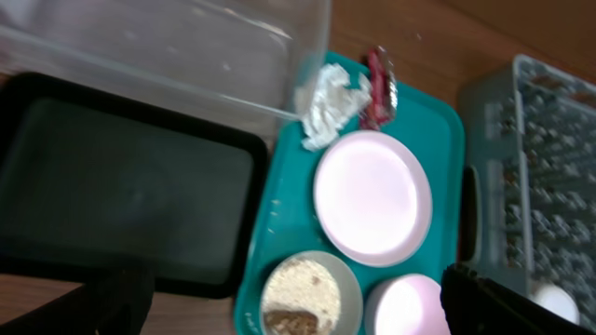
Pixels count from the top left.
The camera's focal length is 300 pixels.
### Suppose the image were accidentally flipped top-to-bottom. On which side of centre would the black tray @ <131, 178> then be, right or left?
Left.

### Mirror this picture across its vertical midline: is the black tray @ <131, 178> now right or left of centre?
Right.

